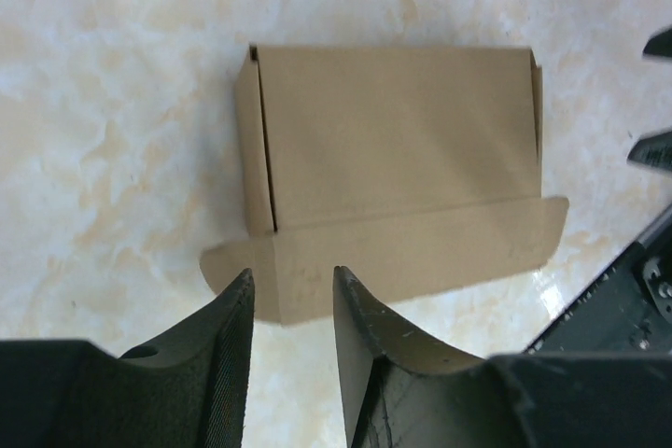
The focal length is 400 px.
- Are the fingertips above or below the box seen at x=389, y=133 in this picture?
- In the picture, the fingertips are below the box seen at x=389, y=133.
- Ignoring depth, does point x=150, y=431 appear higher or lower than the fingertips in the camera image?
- In the camera image, point x=150, y=431 appears lower than the fingertips.
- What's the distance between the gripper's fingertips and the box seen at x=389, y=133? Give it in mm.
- It's 108 mm.
